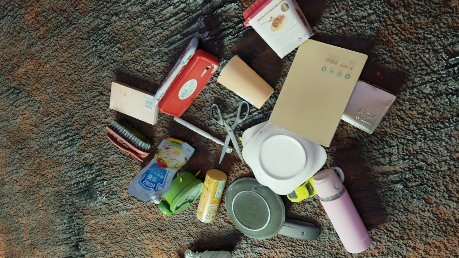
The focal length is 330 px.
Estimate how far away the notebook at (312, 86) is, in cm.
71.8
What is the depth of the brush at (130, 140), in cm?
97.6
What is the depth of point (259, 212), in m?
0.87
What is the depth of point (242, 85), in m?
0.74
